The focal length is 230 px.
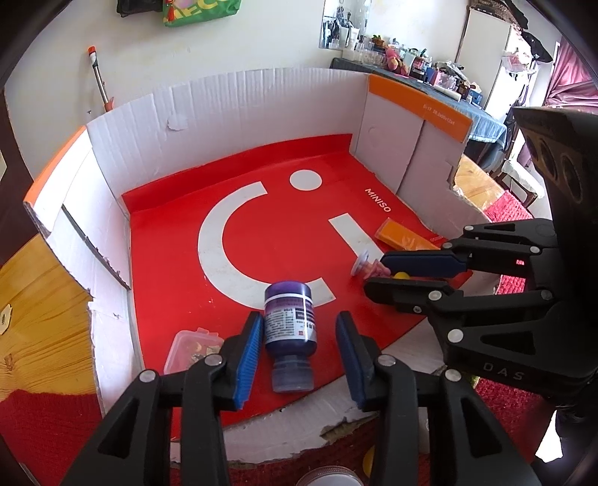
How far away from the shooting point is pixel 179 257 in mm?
160

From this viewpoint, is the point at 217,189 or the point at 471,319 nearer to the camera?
the point at 471,319

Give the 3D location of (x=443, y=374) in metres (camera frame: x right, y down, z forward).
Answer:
(0.052, 0.042, 0.064)

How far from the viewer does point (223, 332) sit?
0.13m

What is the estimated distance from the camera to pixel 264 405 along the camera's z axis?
0.10 m

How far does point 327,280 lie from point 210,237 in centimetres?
9.7

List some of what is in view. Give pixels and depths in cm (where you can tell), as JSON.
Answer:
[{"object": "cardboard box", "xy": [262, 112], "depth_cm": 17.7}, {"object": "purple bottle", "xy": [290, 329], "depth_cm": 10.5}, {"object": "small clear plastic container", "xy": [191, 346]}]

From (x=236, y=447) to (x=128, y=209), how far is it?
0.694 feet

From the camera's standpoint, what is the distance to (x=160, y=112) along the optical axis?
5.13 inches

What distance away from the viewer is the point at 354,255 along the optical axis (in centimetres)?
17.1

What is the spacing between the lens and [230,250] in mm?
167

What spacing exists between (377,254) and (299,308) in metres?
0.09

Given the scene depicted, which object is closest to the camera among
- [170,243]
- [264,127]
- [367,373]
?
[367,373]

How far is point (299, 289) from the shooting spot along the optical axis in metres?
0.12

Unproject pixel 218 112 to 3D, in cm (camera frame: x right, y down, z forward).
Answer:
(-6.9, -12.7, 15.9)

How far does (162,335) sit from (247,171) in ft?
0.55

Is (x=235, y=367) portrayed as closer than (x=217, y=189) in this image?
Yes

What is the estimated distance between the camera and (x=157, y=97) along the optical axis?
0.12 metres
